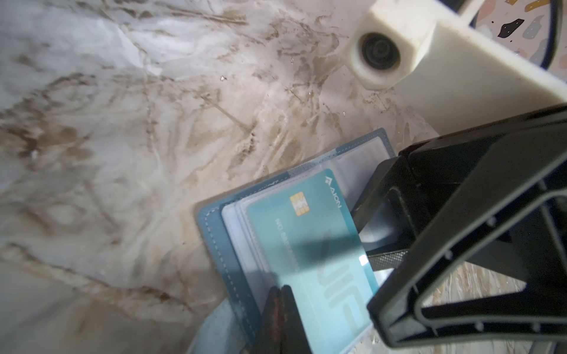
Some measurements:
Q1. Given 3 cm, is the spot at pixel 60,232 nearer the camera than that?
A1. Nope.

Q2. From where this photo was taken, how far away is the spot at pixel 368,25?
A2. About 8.3 cm.

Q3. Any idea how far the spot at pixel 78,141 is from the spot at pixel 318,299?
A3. About 12.8 cm.

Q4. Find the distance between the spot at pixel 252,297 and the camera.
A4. About 9.3 cm.

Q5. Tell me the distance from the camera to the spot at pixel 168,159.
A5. About 9.8 cm.

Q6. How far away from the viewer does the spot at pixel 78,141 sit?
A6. About 8.3 cm.

